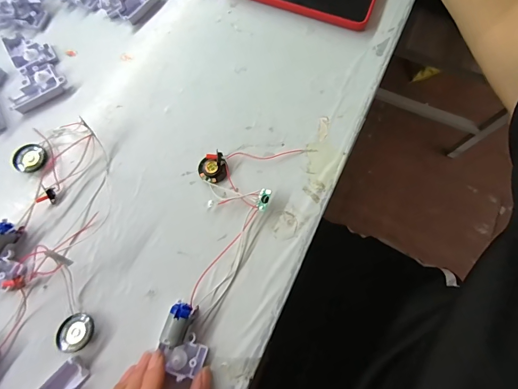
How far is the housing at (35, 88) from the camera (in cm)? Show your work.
Opposite edges: (11, 106), (65, 78)
Actual size ~ 5.8 cm
Size in pixels = sqrt((65 - 11)**2 + (106 - 78)**2) = 61 px
Focal length ~ 330 px
Distance from the camera = focal length * actual size / size in pixels = 330 * 5.8 / 61 = 31.4 cm
